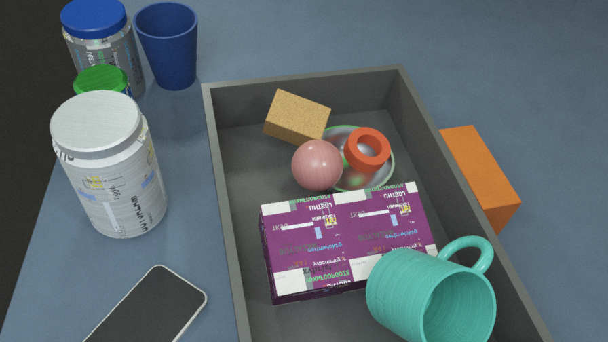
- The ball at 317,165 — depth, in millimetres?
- approx. 500 millimeters
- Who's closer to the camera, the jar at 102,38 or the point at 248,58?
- the jar at 102,38
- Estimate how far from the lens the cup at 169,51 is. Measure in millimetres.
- approx. 613 millimeters
